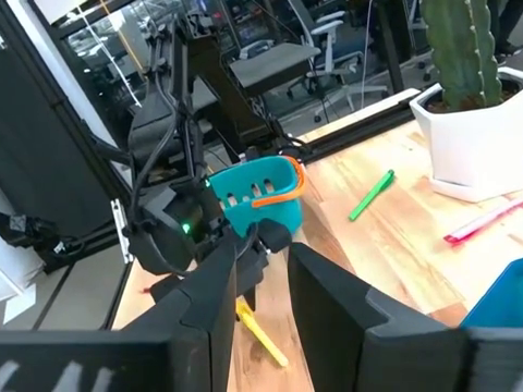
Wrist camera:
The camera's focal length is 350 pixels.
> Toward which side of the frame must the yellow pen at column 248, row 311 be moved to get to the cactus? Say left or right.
right
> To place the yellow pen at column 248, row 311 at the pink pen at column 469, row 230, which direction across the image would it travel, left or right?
right
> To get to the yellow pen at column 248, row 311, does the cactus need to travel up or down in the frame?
down
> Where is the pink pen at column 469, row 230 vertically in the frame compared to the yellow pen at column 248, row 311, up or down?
up
